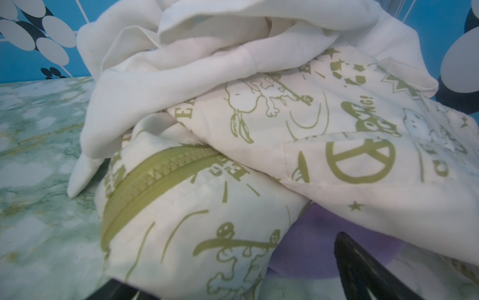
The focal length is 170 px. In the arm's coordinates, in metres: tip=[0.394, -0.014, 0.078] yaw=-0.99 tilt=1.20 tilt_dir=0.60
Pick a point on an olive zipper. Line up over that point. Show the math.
Olive zipper: at (155, 176)
Where the gripper would land: (249, 240)
Error right in the image ≈ -0.040 m
Error up in the image ≈ 0.014 m
Image right, in the arm's axes = (cos(yaw), sin(yaw)) = (cos(-0.99), sin(-0.99)) = (0.549, -0.836)
Image up, in the arm's axes = (-sin(yaw), cos(yaw)) = (0.836, 0.549)
Move = error right × image right + error up × image up = -0.040 × (0.549, -0.836) + 0.014 × (0.836, 0.549) = (-0.010, 0.041) m
Target = tip + move = (0.394, -0.014) + (-0.010, 0.041) = (0.384, 0.027) m
Length of the move = √((-0.010)² + 0.041²) = 0.042 m
Lined up already (within 0.02 m)? 0.042 ≥ 0.02, so no
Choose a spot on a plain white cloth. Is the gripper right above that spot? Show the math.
Plain white cloth: at (181, 57)
Where the gripper would land: (249, 240)
Error right in the image ≈ -0.041 m
Error up in the image ≈ 0.084 m
Image right, in the arm's axes = (cos(yaw), sin(yaw)) = (cos(-0.99), sin(-0.99)) = (0.549, -0.836)
Image up, in the arm's axes = (-sin(yaw), cos(yaw)) = (0.836, 0.549)
Move = error right × image right + error up × image up = -0.041 × (0.549, -0.836) + 0.084 × (0.836, 0.549) = (0.048, 0.080) m
Target = tip + move = (0.394, -0.014) + (0.048, 0.080) = (0.442, 0.066) m
Length of the move = √(0.048² + 0.080²) = 0.093 m
Lined up (within 0.02 m)? 0.093 ≥ 0.02, so no
